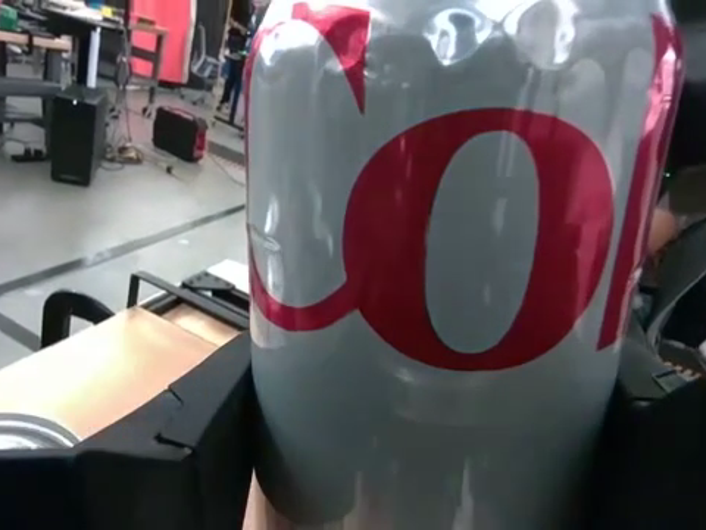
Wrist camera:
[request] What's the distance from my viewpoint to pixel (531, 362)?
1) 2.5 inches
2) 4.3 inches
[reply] 1
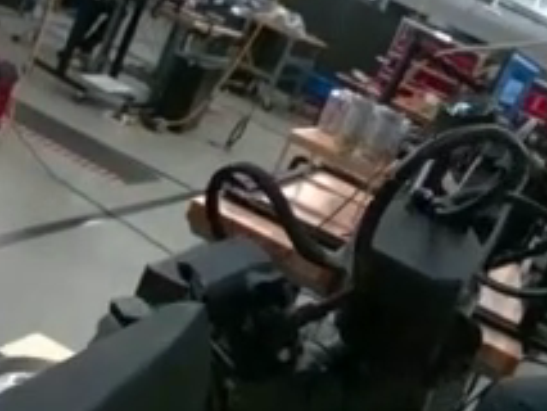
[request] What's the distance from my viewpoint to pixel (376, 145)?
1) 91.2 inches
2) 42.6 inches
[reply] 1
